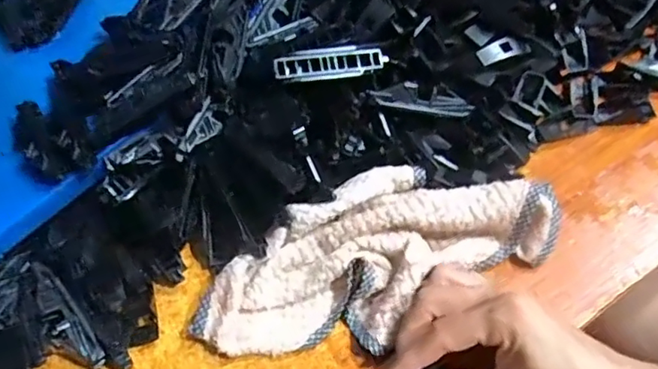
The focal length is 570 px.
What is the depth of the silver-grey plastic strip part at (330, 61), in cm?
37.6
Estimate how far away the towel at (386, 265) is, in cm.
34.9
